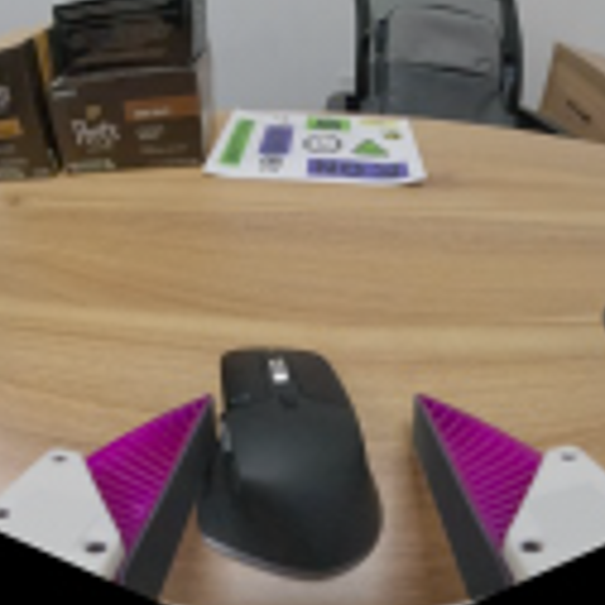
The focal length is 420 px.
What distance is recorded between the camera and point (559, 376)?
8.86 inches

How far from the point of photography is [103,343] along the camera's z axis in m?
0.239

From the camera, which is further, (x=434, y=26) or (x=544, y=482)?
(x=434, y=26)

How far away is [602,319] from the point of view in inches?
9.96

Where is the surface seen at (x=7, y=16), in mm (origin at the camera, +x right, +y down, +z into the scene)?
(-1317, -1162, 1126)

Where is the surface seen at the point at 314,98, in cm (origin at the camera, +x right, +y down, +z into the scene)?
(4.3, -78.2, 148.9)

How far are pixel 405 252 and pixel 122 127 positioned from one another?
0.874ft

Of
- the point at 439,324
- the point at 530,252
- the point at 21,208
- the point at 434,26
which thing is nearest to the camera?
the point at 439,324

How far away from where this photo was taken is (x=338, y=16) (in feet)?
4.074

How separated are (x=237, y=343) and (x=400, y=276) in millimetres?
119

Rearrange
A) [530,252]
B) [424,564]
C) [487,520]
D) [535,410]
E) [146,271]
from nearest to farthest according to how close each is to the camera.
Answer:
[487,520], [424,564], [535,410], [146,271], [530,252]

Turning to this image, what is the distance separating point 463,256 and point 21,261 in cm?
34.5

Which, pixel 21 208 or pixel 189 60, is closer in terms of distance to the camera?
pixel 189 60

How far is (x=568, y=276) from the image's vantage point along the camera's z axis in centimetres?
28.2

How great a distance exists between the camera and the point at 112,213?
321 mm

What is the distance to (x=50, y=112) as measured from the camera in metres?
0.322

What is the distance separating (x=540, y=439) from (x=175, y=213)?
0.303 metres

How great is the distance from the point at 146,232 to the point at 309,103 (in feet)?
4.609

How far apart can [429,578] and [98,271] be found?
0.280 meters

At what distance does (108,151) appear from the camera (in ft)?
1.129

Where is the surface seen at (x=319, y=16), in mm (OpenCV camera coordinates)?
(53, -1006, 1245)

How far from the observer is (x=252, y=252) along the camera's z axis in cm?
29.4

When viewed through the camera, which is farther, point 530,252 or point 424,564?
point 530,252
